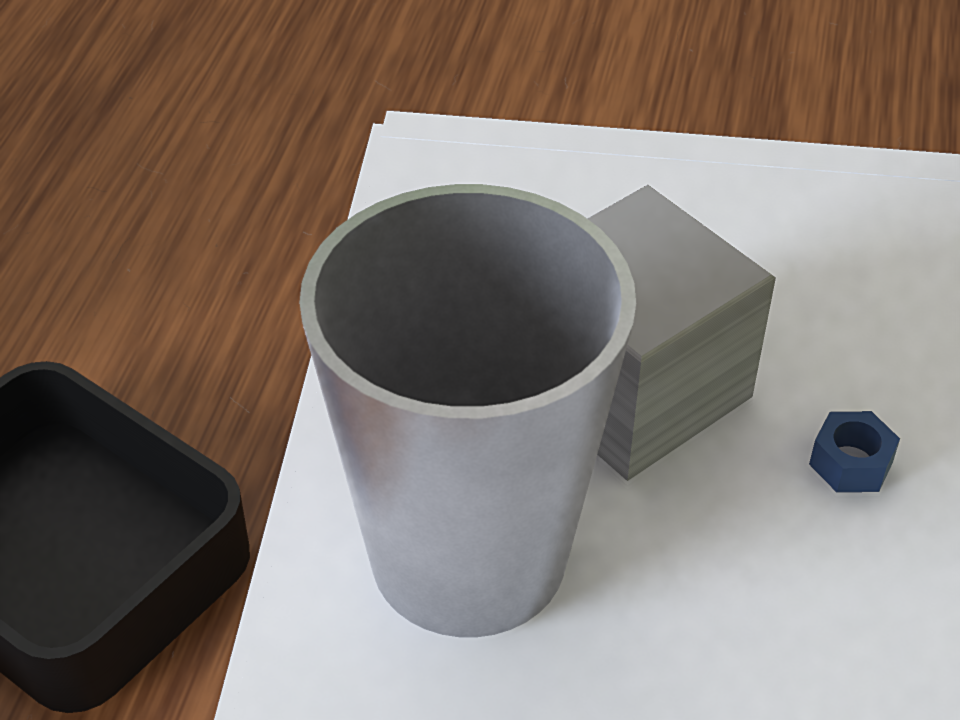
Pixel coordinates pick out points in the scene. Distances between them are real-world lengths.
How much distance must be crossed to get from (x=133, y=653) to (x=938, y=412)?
516 millimetres

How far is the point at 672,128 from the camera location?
1.149 meters

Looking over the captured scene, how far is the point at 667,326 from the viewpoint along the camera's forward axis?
378 millimetres

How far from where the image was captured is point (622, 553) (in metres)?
0.389

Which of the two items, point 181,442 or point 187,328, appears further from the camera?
point 187,328

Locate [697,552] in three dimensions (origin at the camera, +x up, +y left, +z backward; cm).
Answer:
(-4.8, -5.5, -38.9)

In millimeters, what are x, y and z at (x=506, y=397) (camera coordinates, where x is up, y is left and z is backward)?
(-9, -6, -380)

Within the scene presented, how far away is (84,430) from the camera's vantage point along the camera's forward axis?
0.936 metres

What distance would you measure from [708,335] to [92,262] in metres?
0.736

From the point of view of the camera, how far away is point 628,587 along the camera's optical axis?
15.02 inches

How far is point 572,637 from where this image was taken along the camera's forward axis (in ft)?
1.219

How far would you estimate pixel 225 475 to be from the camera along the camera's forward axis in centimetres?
85.3

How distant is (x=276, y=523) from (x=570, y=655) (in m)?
0.083

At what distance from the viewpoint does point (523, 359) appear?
1.214ft

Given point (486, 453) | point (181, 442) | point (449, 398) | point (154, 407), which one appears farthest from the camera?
point (154, 407)

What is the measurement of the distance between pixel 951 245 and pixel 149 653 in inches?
20.31

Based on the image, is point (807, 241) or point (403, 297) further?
point (807, 241)
